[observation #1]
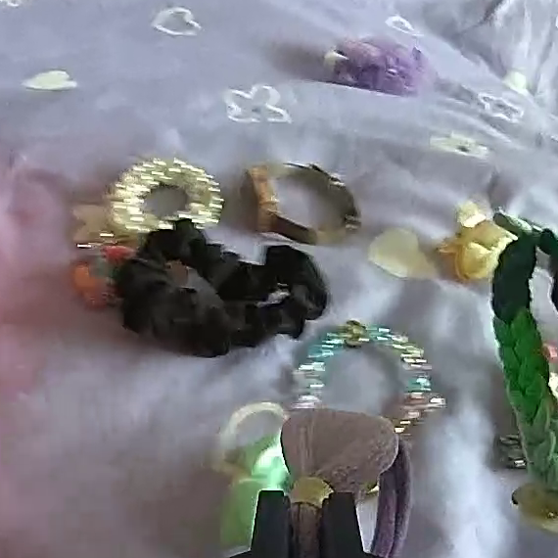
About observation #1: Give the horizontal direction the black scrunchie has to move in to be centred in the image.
right
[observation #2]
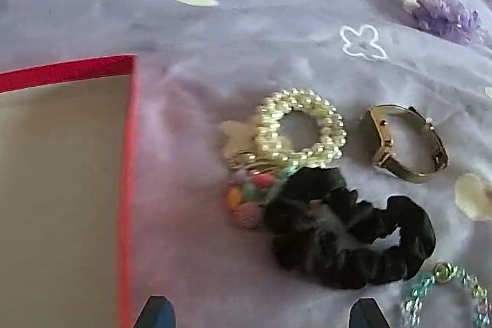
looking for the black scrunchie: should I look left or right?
right
